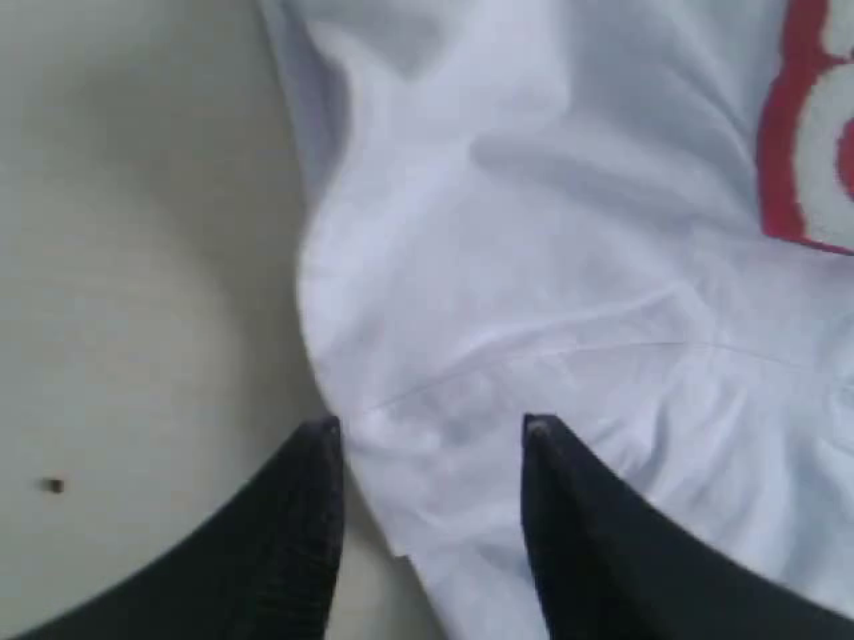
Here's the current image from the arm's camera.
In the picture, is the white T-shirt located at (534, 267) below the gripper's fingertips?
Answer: no
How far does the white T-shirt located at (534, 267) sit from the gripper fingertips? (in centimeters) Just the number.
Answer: 11.1
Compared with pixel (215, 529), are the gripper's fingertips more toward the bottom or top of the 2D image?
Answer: top
